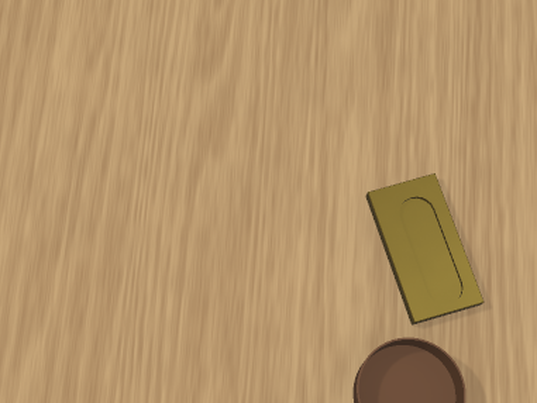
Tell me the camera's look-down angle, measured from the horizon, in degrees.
72
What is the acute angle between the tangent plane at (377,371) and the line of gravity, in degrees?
90
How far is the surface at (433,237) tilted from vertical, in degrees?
89
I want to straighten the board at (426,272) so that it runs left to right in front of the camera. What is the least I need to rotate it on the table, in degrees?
73
